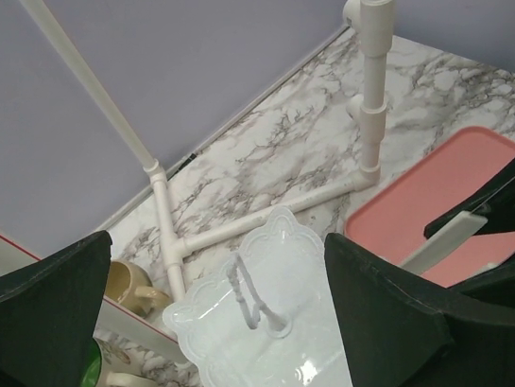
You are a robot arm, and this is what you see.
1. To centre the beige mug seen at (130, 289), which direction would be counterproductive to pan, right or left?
Right.
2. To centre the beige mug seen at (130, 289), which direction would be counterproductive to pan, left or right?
Right.
